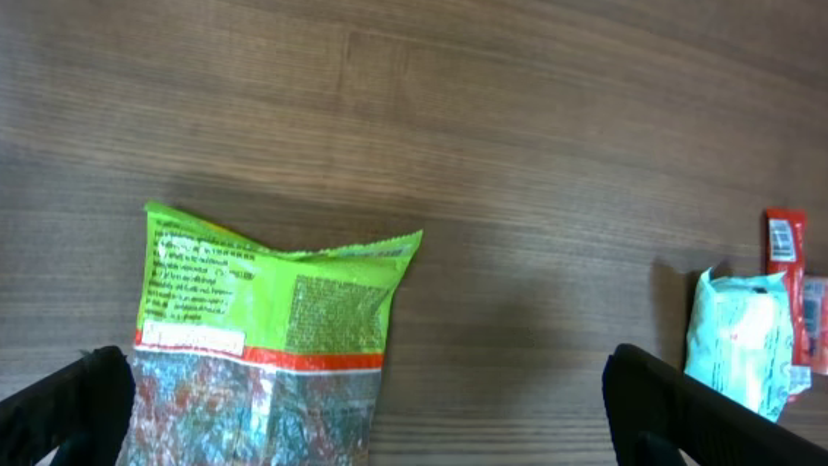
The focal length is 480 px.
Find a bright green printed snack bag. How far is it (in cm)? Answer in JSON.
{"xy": [263, 320], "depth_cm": 23.5}
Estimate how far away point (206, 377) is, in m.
0.235
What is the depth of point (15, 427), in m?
0.065
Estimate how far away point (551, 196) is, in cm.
31.8
